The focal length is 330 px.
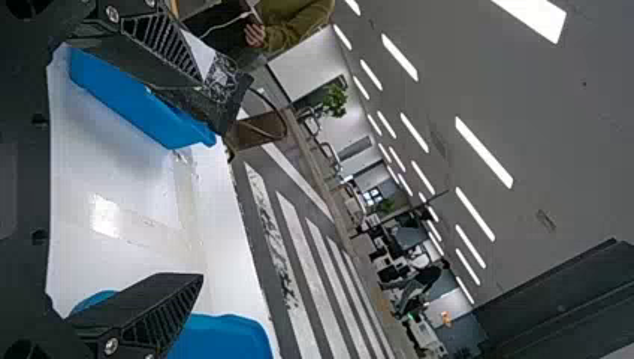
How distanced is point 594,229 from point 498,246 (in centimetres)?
321.5

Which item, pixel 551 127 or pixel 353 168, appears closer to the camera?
pixel 551 127

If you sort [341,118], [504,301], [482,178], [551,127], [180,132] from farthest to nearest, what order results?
[341,118]
[482,178]
[551,127]
[504,301]
[180,132]

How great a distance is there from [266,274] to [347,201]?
537.1 cm

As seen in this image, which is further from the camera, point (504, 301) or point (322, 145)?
point (322, 145)

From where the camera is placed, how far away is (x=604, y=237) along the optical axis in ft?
9.796

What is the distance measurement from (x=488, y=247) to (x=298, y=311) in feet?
17.750

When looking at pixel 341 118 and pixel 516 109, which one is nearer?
pixel 516 109

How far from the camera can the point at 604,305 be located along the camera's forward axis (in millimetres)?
1230

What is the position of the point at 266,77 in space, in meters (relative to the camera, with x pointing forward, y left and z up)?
(7.969, 1.354, 2.483)

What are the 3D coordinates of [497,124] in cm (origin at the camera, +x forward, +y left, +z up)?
(382.9, -207.5, 63.0)

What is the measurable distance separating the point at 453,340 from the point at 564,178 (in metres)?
8.576

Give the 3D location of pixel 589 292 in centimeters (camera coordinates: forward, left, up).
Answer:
(130.1, -108.1, -46.2)

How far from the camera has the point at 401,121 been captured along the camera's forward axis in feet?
24.237

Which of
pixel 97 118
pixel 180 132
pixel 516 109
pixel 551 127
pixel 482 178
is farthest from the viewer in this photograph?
pixel 482 178

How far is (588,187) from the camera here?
9.410 feet

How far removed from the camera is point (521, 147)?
3.592 metres

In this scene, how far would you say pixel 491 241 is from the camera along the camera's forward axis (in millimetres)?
6340

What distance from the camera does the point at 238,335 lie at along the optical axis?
0.365 metres

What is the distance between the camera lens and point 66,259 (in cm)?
29.4

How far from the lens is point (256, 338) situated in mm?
380

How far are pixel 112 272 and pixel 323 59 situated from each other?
25.950ft

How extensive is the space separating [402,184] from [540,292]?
6.502 metres
